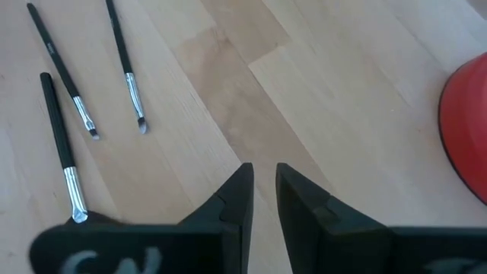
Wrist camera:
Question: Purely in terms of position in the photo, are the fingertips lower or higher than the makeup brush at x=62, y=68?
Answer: lower

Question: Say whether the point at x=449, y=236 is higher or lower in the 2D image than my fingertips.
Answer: lower

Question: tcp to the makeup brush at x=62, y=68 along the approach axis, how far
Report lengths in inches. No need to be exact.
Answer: 4 in

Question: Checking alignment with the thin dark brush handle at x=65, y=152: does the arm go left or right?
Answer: left

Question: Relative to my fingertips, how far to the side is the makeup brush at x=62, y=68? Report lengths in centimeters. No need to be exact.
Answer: left: 16 cm

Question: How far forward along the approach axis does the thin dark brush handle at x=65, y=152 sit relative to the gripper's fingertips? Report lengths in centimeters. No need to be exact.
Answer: 7 cm

